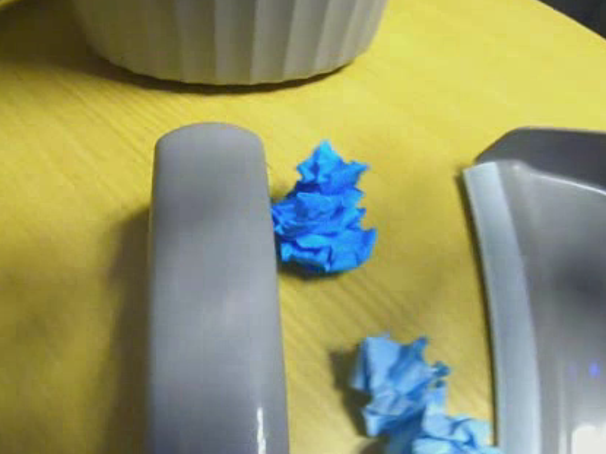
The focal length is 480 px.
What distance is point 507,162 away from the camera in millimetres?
224

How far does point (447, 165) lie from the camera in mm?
228

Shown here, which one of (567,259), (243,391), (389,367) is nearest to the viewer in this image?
(243,391)

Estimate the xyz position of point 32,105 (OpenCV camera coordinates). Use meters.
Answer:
(-0.139, -0.083, 0.217)

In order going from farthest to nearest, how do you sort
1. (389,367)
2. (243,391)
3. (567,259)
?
(567,259), (389,367), (243,391)

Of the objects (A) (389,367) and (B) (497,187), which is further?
(B) (497,187)

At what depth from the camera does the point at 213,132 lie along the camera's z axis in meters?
0.148

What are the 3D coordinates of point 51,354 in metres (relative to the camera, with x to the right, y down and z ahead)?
(-0.089, 0.049, 0.143)

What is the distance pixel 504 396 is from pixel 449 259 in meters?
0.068

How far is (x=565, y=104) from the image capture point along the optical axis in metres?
0.299

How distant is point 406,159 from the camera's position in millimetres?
225

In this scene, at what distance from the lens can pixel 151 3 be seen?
0.621 ft

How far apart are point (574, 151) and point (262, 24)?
0.548ft

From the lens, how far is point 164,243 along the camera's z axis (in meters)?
0.125

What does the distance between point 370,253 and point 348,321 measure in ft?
0.115

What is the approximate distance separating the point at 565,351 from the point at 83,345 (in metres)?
0.192

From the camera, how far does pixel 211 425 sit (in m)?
0.101

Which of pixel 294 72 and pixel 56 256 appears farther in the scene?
pixel 294 72

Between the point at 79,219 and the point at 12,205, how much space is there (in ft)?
0.116

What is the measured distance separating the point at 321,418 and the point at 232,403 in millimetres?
52

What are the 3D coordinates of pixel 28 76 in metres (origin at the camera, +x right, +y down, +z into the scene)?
(-0.153, -0.112, 0.232)

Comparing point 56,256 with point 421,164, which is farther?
point 421,164

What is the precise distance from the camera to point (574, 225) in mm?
213
